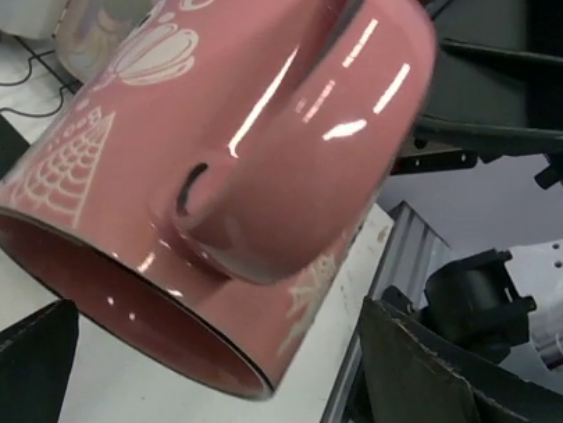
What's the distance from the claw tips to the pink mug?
6.4 centimeters
